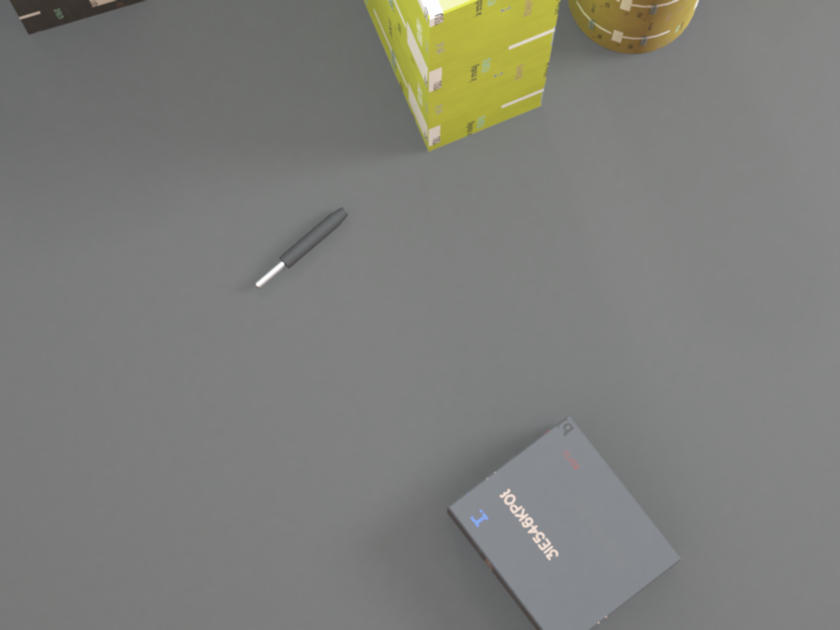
**Question:** Check whether the distance from the camera to the box at (563, 532) exceeds 50cm.
**Answer:** yes

**Question:** what is distance of the plug at (304, 244) to the camera
**Answer:** 118.8cm

**Question:** please estimate depth for the point at (274, 111)
**Answer:** 120.8cm

